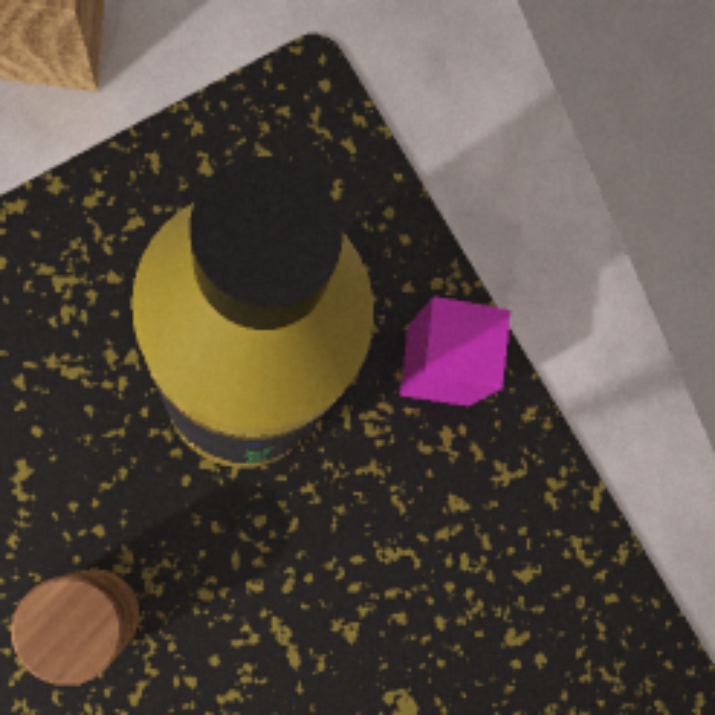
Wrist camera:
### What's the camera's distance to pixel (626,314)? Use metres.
Depth: 0.296 metres.

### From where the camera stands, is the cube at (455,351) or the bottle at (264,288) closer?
That's the bottle.

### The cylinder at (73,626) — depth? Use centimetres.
Roughly 16.5 centimetres from the viewpoint.

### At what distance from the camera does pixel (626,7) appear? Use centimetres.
That's 130.1 centimetres.

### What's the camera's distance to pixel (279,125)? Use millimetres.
Close to 282 millimetres.

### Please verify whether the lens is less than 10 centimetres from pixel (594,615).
no

